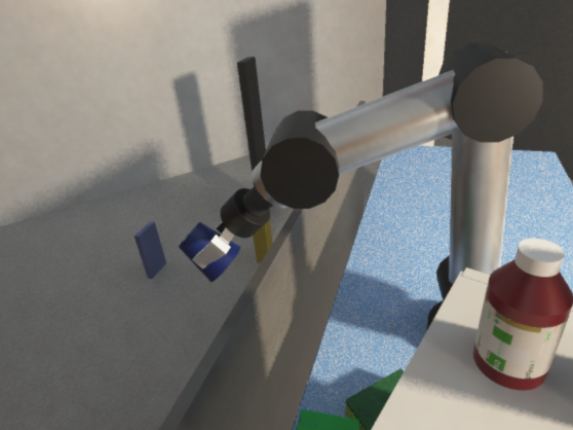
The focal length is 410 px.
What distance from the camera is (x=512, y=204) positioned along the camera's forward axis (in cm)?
114.8

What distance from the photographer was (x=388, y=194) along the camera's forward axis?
1.253m

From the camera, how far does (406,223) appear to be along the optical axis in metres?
1.109

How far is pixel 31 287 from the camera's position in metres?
2.472

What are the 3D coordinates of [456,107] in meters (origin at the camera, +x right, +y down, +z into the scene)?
(0.210, -0.132, 0.500)

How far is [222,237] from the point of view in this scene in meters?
0.639

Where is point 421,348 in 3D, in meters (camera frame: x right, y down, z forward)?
(0.126, 0.124, 0.379)

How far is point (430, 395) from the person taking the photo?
33.7cm

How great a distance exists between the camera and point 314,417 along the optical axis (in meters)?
0.583

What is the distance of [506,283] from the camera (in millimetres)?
307

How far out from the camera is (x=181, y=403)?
1.684ft

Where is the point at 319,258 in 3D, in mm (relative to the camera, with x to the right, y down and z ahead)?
(91, 116, 1094)
